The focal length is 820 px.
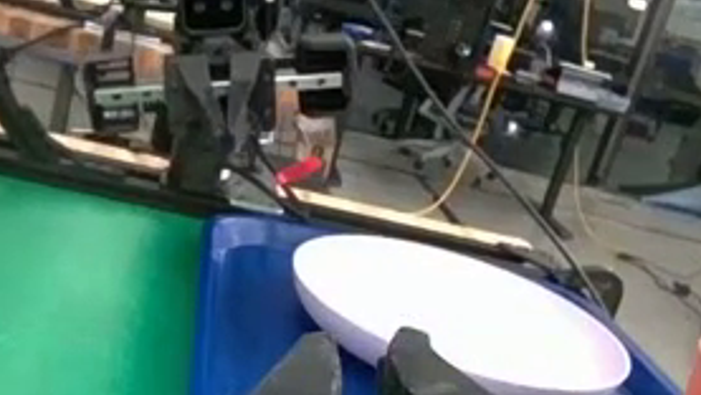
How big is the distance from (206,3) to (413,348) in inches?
19.20

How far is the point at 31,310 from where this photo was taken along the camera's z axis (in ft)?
1.571

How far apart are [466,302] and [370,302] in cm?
8.1

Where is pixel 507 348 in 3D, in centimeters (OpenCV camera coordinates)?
(10.9, 10.6, 58.4)

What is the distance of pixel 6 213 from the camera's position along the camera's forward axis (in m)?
0.616

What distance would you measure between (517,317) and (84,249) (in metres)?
0.326

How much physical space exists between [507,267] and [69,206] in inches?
15.93

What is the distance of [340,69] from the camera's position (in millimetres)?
595

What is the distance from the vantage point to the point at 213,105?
1.770 feet

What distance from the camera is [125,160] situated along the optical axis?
28.86 inches

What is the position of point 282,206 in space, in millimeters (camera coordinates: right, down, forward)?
(-64, 9, 754)

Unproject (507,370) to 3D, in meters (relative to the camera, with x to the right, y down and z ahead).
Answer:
(0.101, 0.113, 0.537)

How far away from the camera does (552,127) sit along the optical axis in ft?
13.457

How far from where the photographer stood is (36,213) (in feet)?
2.074

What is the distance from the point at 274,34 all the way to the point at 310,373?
0.499 metres

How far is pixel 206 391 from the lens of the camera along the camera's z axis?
1.350 ft

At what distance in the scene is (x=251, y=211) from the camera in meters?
0.750
